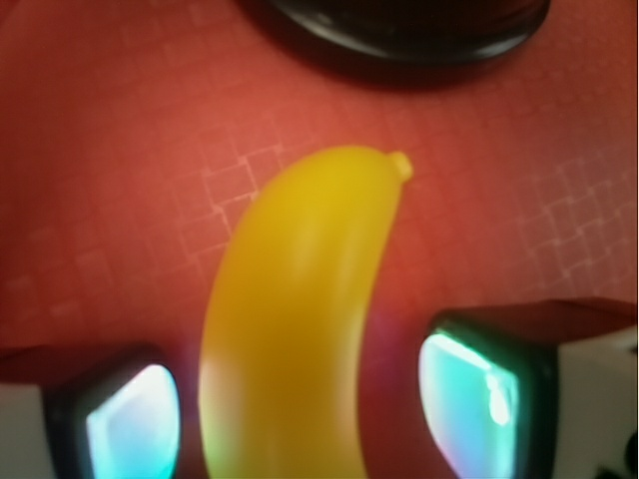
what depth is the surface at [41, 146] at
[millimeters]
around 66 mm

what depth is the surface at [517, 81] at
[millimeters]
around 78 mm

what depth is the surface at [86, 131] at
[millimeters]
around 67 mm

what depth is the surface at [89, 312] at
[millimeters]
around 65 mm

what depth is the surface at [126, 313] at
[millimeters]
around 66 mm

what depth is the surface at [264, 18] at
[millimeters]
around 72 mm

